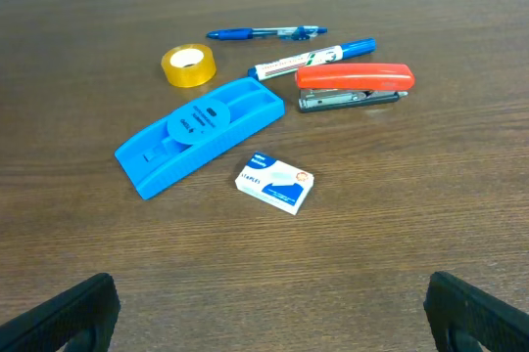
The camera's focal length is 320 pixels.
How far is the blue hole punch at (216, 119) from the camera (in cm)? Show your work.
Real size ≈ 14.0 cm
Edges: (127, 175), (267, 89)
Size in pixels = √((267 - 127)² + (175 - 89)²) = 164 px
Distance from the camera = focal length · real size / size in pixels = 320 · 14.0 / 164 = 27.3 cm
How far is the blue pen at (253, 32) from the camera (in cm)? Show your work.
Real size ≈ 13.9 cm
Edges: (209, 32), (325, 32)
Size in pixels = 325 - 209 = 116 px
Distance from the camera = focal length · real size / size in pixels = 320 · 13.9 / 116 = 38.3 cm
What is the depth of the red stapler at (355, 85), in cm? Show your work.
Real size ≈ 3.7 cm
Edges: (353, 64), (358, 104)
Size in pixels = √((358 - 353)² + (104 - 64)²) = 40 px
Distance from the camera = focal length · real size / size in pixels = 320 · 3.7 / 40 = 29.6 cm
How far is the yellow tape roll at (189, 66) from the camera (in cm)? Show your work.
Real size ≈ 5.1 cm
Edges: (165, 71), (212, 59)
Size in pixels = √((212 - 165)² + (71 - 59)²) = 49 px
Distance from the camera = focal length · real size / size in pixels = 320 · 5.1 / 49 = 33.3 cm
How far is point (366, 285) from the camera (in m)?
0.201
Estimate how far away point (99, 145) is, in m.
0.295
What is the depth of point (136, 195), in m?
0.257
